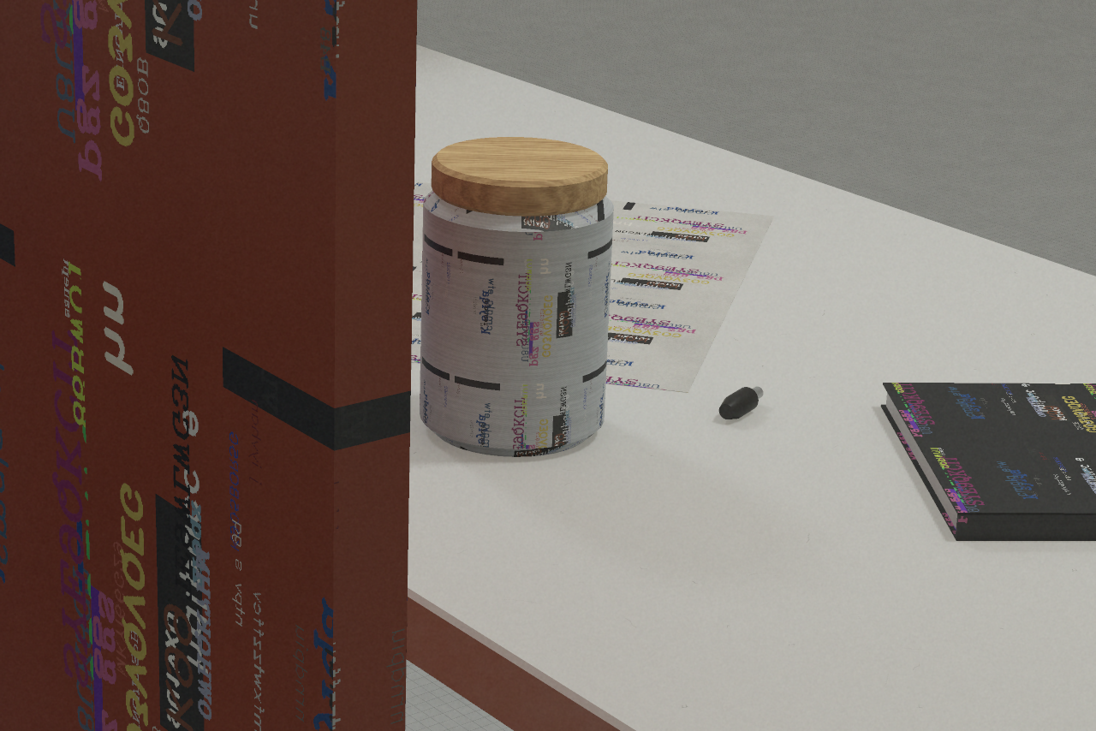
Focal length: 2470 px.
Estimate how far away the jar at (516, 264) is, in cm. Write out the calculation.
Physical span ≈ 13.8 cm
Edges: (512, 456), (520, 137)
Span in pixels = √((520 − 512)² + (456 − 137)²) = 319 px
Depth = focal length × physical span / span in pixels = 2470 × 13.8 / 319 = 106.9 cm
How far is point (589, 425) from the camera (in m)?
1.061
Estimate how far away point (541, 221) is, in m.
1.016
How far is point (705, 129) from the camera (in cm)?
449.0
